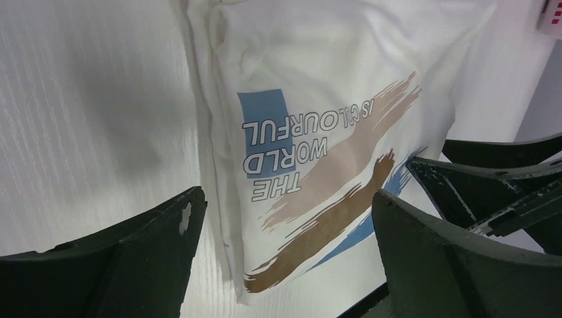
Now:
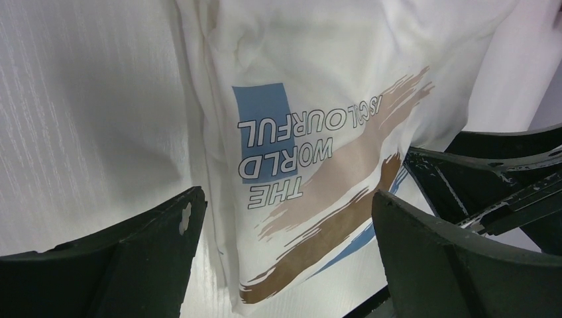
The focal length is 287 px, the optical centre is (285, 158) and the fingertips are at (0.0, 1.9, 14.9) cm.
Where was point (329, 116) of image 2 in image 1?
[323, 118]
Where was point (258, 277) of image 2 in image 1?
[262, 267]
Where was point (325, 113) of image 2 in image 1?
[320, 115]
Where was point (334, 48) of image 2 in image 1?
[326, 58]
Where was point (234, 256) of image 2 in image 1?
[238, 248]
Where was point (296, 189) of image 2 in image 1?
[295, 184]
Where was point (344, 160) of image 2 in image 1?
[338, 158]
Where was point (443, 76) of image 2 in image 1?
[429, 80]
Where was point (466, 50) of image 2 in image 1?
[449, 56]
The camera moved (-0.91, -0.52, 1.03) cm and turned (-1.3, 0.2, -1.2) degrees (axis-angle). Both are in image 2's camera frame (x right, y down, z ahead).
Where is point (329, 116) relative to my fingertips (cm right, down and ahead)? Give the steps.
In image 1: (323, 118)
Lens distortion: small
Corrected for the turn = (323, 118) rotated by (1.3, -0.2, 1.2) degrees = (323, 112)
Shift in x = 323 - 329 = -6 px, too small to triangulate
Depth ≈ 18.6 cm
Right of the camera = (x - centre x) · depth / focal length = (329 - 285) · 18.6 / 287 = 2.9 cm
Down from the camera = (y - centre y) · depth / focal length = (116 - 158) · 18.6 / 287 = -2.7 cm
Offset = (right, down, depth) - fingertips = (2.9, -2.7, 18.6) - (0.0, 1.9, 14.9) = (2.9, -4.6, 3.7) cm
Between the fingers? no
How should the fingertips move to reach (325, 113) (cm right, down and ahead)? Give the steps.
In image 1: (320, 115)
Lens distortion: small
Corrected for the turn = (320, 115) rotated by (1.3, -0.2, 1.2) degrees = (320, 109)
Shift in x = 320 - 325 = -5 px, too small to triangulate
Depth ≈ 18.4 cm
Right of the camera = (x - centre x) · depth / focal length = (325 - 285) · 18.4 / 287 = 2.6 cm
Down from the camera = (y - centre y) · depth / focal length = (113 - 158) · 18.4 / 287 = -2.9 cm
Offset = (right, down, depth) - fingertips = (2.6, -2.9, 18.4) - (0.0, 1.9, 14.9) = (2.6, -4.8, 3.5) cm
Between the fingers? no
